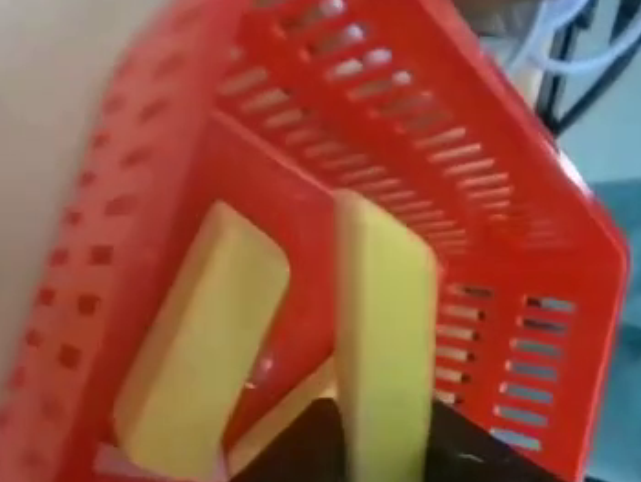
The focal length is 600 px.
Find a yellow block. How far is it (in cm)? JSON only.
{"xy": [385, 391], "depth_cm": 8.3}
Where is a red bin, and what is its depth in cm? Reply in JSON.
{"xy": [502, 253], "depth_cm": 19.3}
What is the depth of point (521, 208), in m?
0.161
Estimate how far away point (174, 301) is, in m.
0.124
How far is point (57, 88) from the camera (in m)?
0.114
